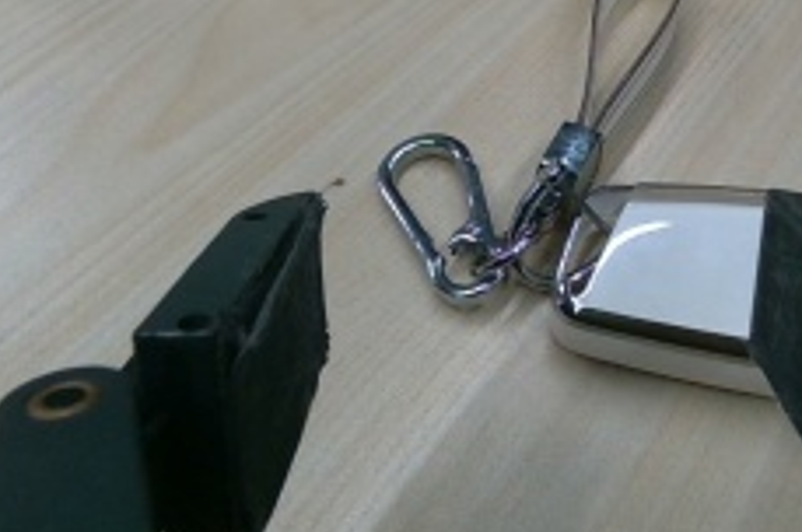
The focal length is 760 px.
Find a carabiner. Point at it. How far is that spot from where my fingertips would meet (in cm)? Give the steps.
Where the fingertips would meet: at (544, 239), depth: about 11.4 cm
Carabiner: at (478, 246), depth: about 15.7 cm
Forward = object depth - fingertip depth = 15.7 - 11.4 = 4.3 cm
Right of the fingertips: about -1.0 cm
Down from the fingertips: about 0.4 cm
Straight-line distance = sqrt(forward^2 + right^2 + down^2) = sqrt(4.3^2 + (-1.0)^2 + 0.4^2) = 4.4 cm
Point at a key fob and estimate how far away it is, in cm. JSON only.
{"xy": [656, 271], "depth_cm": 14.2}
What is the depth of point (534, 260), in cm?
15.6
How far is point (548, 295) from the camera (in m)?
0.15
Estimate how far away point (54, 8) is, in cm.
22.0
